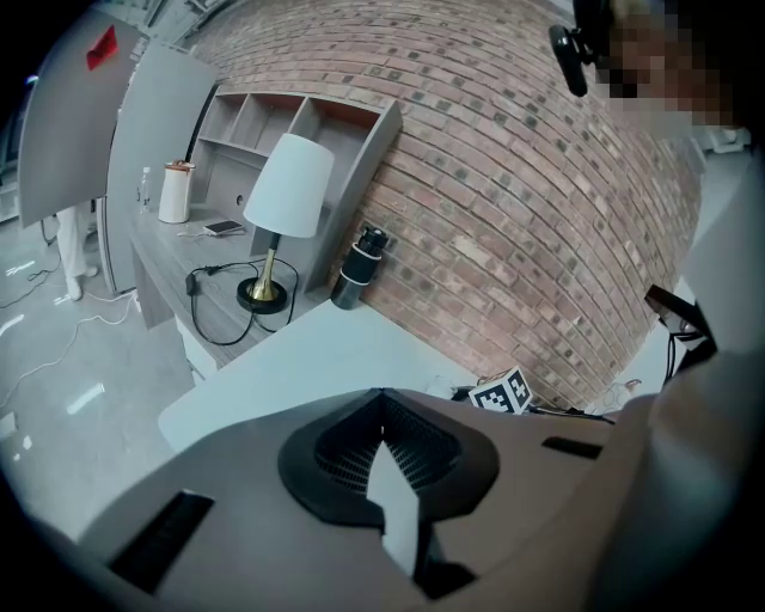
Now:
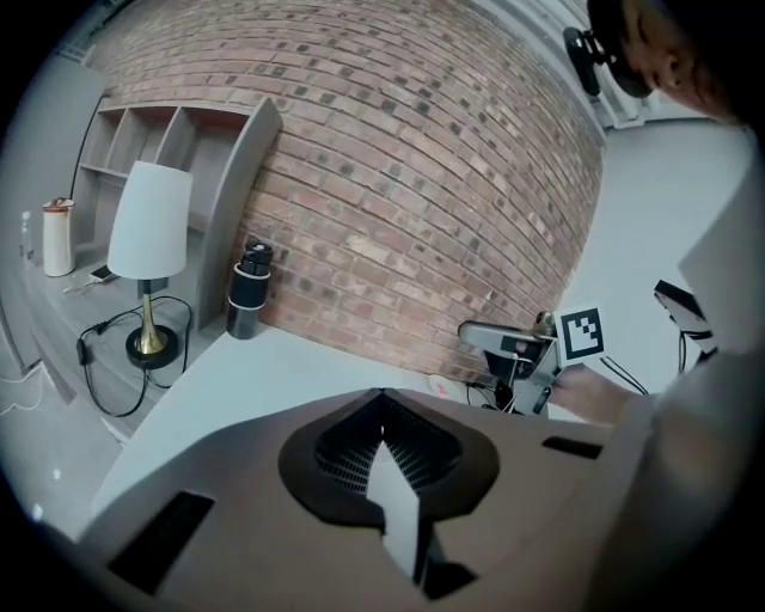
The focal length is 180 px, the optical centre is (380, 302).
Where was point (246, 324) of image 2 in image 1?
[347, 297]
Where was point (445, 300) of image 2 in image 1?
[534, 315]
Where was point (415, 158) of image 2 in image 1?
[524, 170]
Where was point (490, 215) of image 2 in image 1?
[590, 237]
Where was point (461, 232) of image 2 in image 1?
[561, 249]
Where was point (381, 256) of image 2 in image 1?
[483, 259]
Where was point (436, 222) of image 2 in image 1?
[539, 236]
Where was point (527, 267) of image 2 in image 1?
[617, 298]
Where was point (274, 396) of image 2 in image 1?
[364, 363]
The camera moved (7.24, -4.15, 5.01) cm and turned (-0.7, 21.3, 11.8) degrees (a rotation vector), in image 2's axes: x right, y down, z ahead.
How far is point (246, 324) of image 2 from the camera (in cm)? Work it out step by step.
Same point in image 1: (347, 297)
Lens distortion: too large to triangulate
Depth ≈ 40.6 cm
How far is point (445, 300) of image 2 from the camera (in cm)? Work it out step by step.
Same point in image 1: (534, 315)
Lens distortion: too large to triangulate
Depth ≈ 60.1 cm
